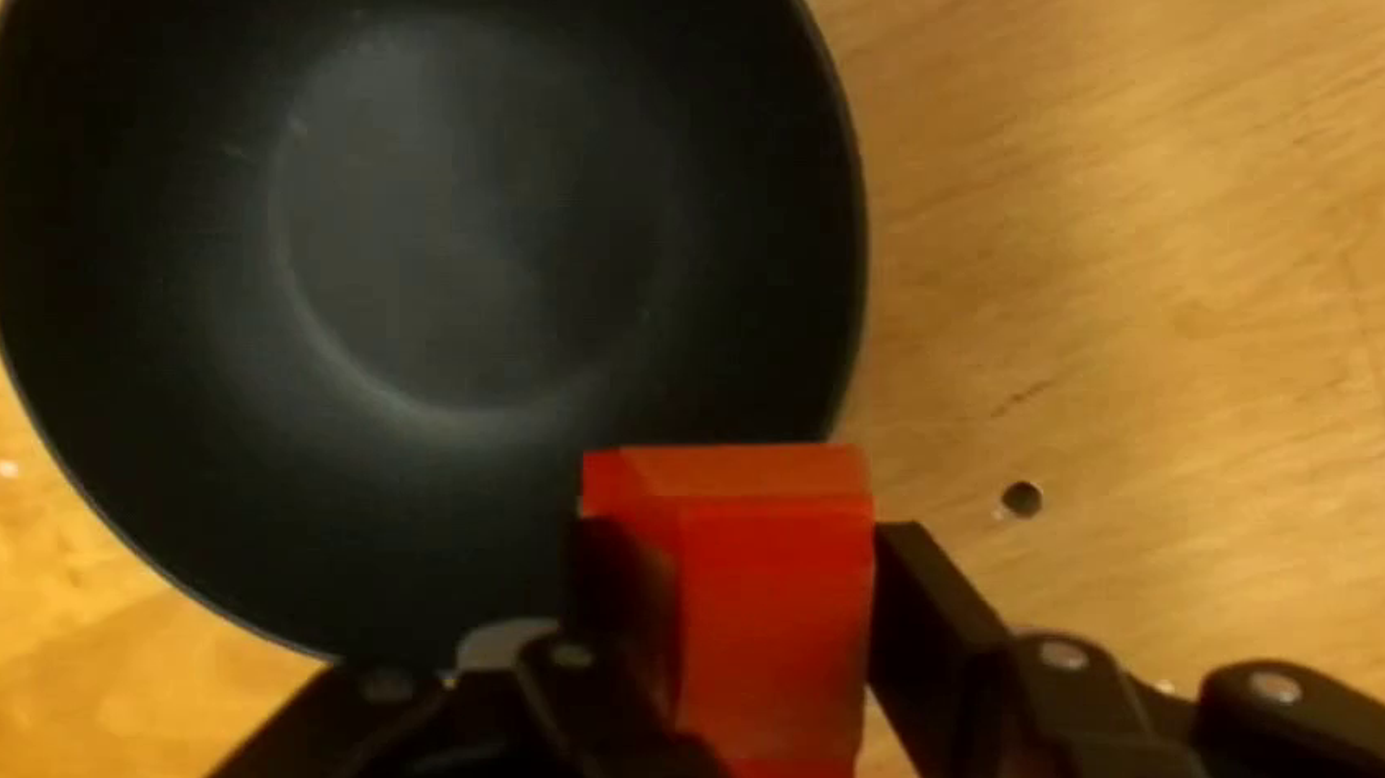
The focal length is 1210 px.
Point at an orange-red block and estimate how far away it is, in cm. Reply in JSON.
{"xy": [776, 639], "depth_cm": 14.1}
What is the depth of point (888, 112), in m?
0.262
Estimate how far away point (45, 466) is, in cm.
33.5
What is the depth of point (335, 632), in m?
0.259
